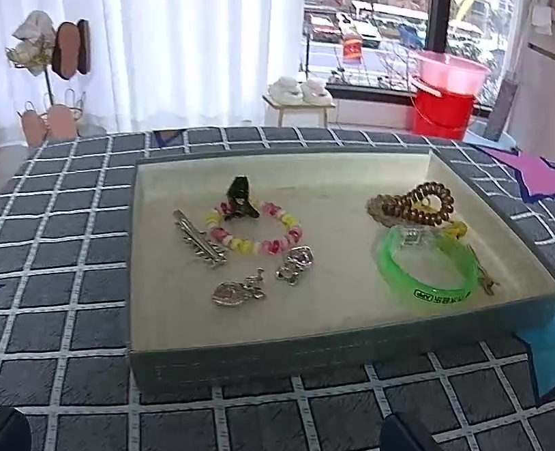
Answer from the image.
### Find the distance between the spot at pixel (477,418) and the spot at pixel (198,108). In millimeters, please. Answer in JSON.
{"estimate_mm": 1855}

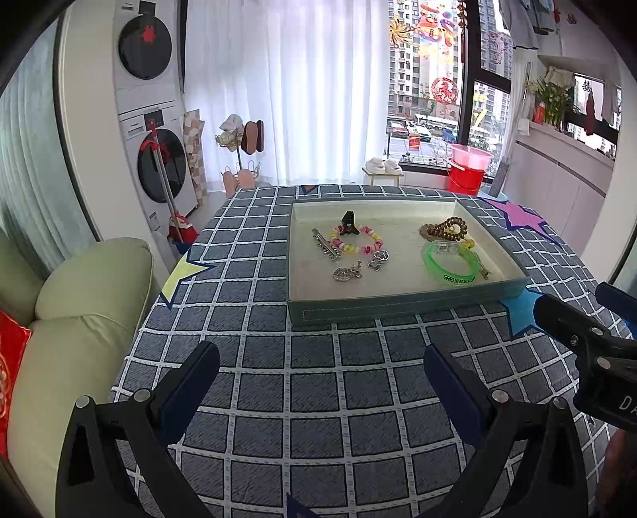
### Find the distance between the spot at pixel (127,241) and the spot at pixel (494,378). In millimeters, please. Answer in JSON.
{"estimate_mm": 727}

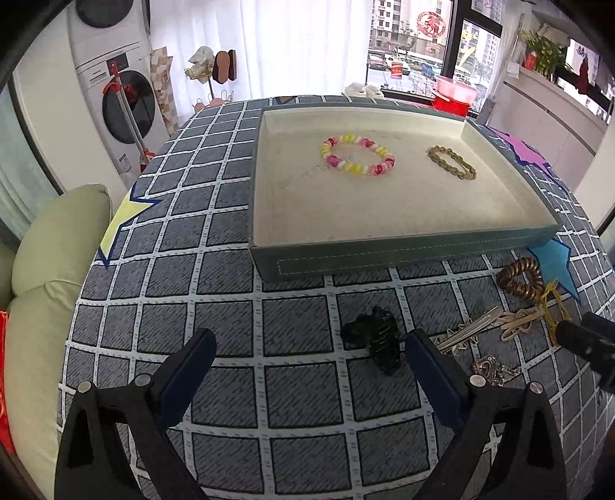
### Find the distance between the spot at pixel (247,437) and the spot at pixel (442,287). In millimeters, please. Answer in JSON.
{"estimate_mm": 146}

